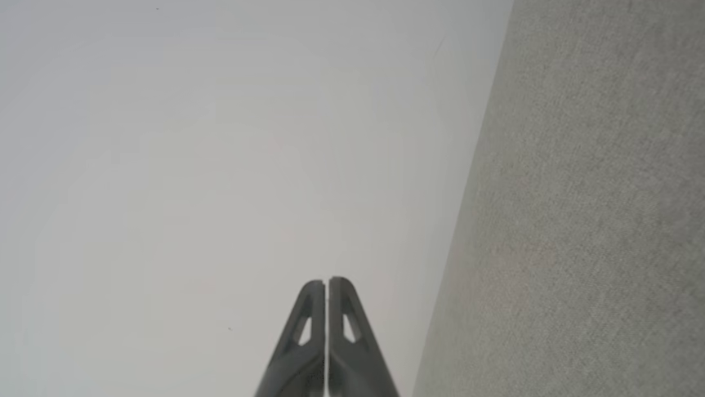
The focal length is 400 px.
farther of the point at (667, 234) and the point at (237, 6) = the point at (237, 6)
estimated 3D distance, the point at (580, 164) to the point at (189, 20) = 393 mm
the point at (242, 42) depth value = 436 mm
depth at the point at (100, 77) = 431 mm
